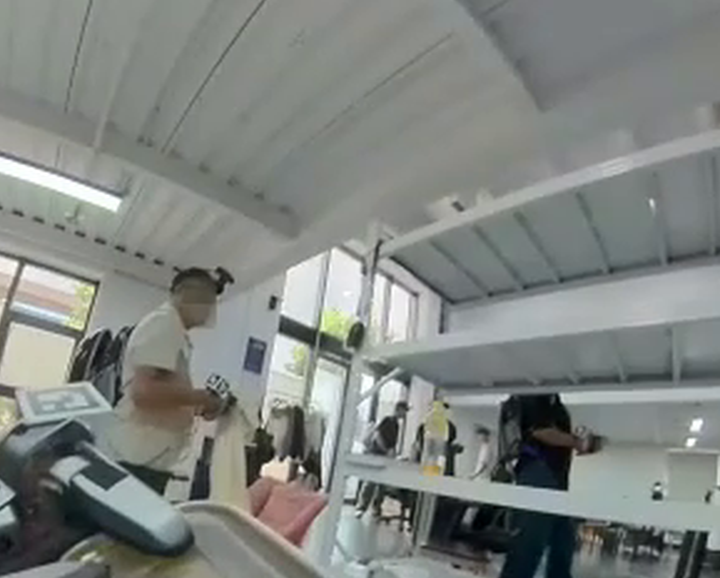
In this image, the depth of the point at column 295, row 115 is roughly 2.42 metres.
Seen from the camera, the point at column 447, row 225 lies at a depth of 1.47 metres.
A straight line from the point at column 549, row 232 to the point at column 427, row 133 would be 1.35 metres long.
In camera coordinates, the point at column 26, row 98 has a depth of 1.95 metres.
